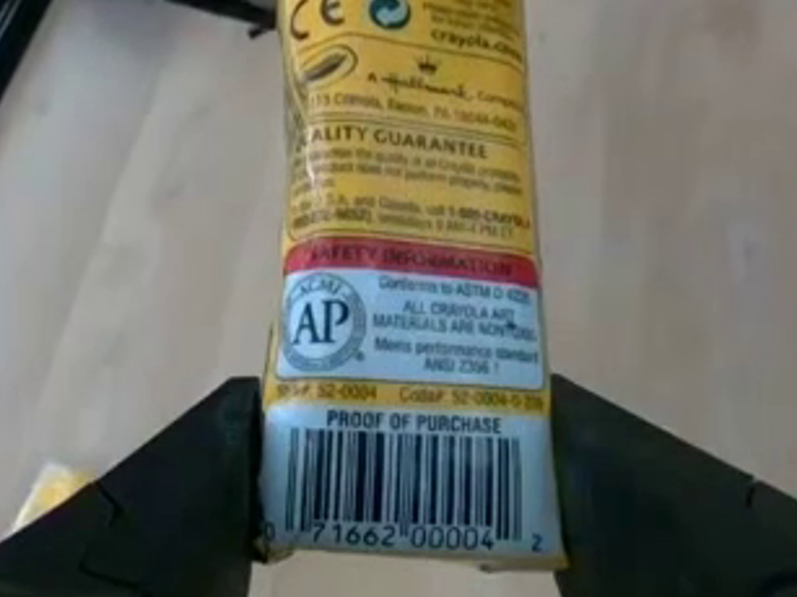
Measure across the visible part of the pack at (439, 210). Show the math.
Physical size ≈ 2.6 cm
Edge pixels: (286, 208), (533, 212)
Size in pixels = √((533 − 286)² + (212 − 208)²) = 247 px
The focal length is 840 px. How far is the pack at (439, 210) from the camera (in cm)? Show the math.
Depth = focal length × physical size / size in pixels = 840 × 2.6 / 247 = 8.8 cm
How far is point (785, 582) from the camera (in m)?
0.058
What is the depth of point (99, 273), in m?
0.371
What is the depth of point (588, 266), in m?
0.237
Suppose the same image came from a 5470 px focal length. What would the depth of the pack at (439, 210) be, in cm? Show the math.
Depth = focal length × physical size / size in pixels = 5470 × 2.6 / 247 = 57.6 cm
